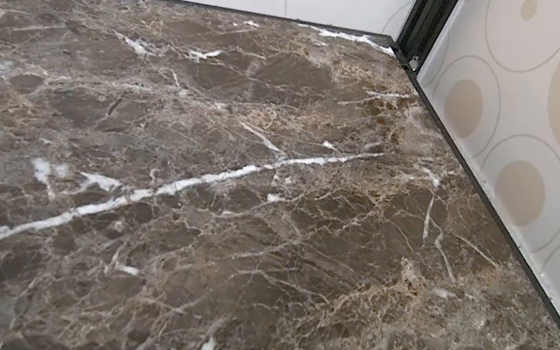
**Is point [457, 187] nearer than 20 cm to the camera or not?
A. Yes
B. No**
B.

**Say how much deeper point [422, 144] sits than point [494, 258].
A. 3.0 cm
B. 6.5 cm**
B.

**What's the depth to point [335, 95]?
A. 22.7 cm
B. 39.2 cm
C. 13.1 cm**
B.

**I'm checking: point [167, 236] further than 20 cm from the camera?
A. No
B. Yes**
B.

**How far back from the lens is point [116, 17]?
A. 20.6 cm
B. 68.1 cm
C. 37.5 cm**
C.

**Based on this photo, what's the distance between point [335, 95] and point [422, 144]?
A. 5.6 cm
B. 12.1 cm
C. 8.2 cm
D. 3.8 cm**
C.

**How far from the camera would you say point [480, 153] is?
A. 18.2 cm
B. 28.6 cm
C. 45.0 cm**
C.

